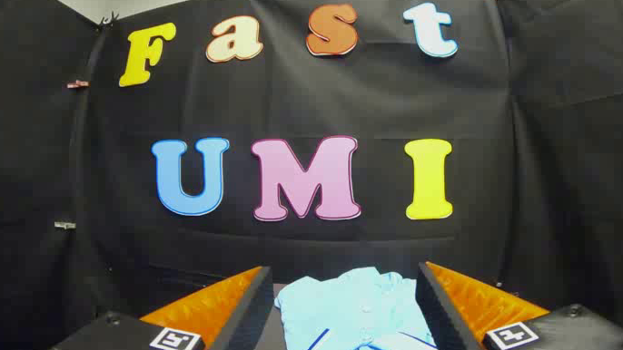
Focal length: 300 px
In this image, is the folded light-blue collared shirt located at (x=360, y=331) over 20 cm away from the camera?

yes

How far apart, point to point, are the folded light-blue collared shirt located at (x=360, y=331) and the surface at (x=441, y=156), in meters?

0.706 m

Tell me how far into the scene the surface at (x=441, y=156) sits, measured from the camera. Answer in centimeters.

89.3 cm

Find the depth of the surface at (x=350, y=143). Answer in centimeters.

94.2 cm

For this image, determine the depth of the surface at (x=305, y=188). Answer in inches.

37.7 in

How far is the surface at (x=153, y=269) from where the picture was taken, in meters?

0.987 m

